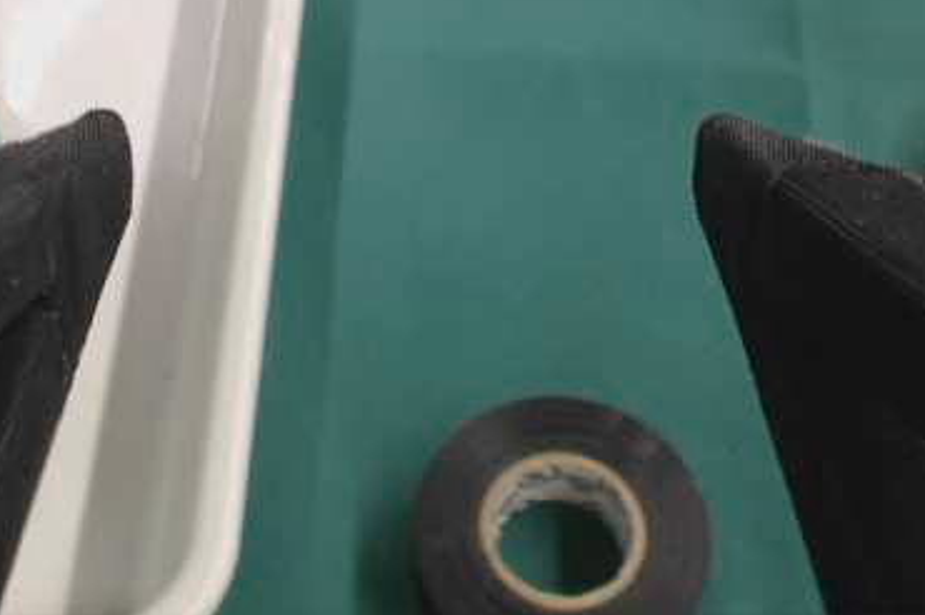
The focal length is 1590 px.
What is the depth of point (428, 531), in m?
0.36
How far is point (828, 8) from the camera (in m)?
0.49
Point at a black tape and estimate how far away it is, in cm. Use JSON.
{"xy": [526, 451], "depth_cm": 37.2}
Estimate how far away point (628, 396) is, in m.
0.40
